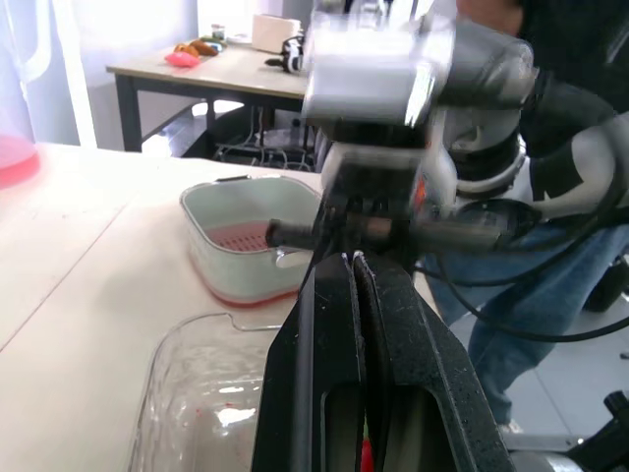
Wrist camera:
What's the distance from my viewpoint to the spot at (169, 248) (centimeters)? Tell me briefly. From the viewpoint of this photo, the spot at (169, 248) is 44.6 cm away.
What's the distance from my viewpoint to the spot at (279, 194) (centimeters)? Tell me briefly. From the viewpoint of this photo, the spot at (279, 194) is 48.5 cm away.
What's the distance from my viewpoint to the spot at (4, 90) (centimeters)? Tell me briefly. From the viewpoint of this photo, the spot at (4, 90) is 49.6 cm away.
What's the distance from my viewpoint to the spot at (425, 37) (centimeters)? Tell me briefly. From the viewpoint of this photo, the spot at (425, 37) is 10.7 cm away.
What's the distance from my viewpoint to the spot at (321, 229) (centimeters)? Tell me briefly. From the viewpoint of this photo, the spot at (321, 229) is 17.1 cm away.
